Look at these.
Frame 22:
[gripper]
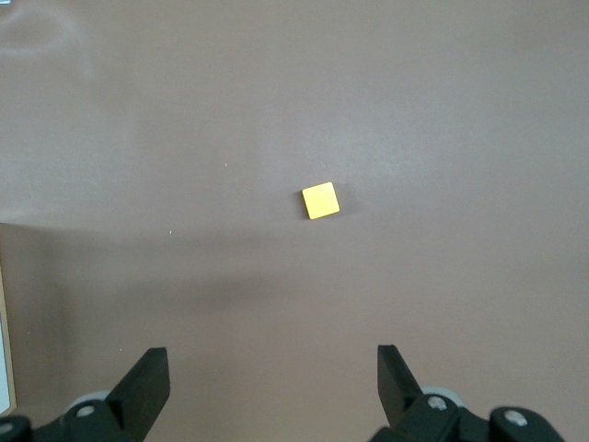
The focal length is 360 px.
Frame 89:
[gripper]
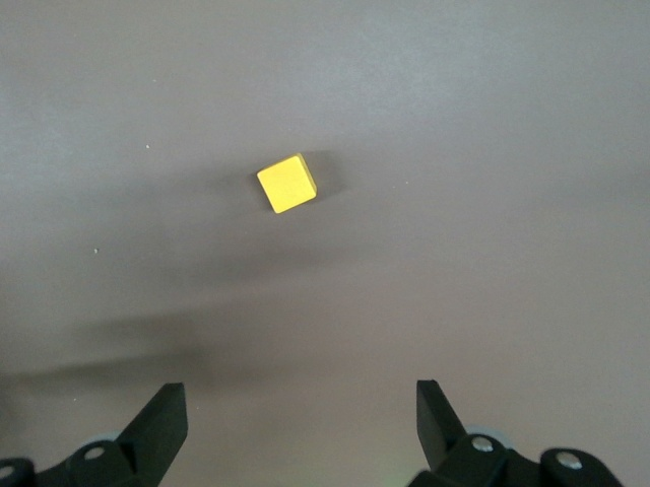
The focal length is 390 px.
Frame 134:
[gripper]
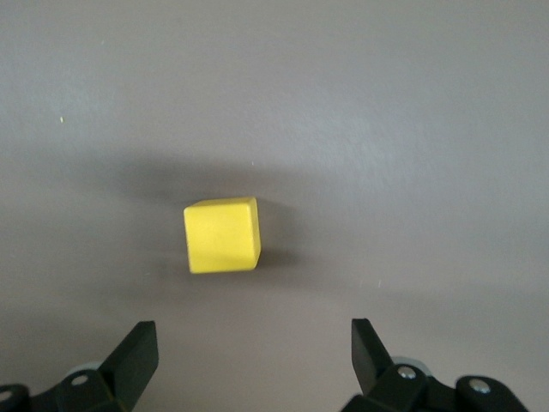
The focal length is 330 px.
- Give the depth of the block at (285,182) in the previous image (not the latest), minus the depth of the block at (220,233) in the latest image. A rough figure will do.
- 18 centimetres
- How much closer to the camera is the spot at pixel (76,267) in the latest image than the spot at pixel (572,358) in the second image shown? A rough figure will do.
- 25 centimetres
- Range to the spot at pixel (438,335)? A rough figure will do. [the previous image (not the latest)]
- approx. 54 centimetres
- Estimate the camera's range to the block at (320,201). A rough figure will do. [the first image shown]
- approx. 58 centimetres
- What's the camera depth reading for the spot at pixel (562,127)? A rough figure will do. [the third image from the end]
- approx. 60 centimetres
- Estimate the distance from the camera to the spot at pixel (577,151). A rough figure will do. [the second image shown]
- approx. 46 centimetres
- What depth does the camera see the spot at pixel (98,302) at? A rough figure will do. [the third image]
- approx. 30 centimetres
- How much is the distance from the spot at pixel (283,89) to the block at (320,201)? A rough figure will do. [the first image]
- approx. 20 centimetres
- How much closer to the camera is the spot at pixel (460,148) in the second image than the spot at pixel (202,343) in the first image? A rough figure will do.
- 19 centimetres
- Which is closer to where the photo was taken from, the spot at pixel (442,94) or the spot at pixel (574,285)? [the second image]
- the spot at pixel (442,94)
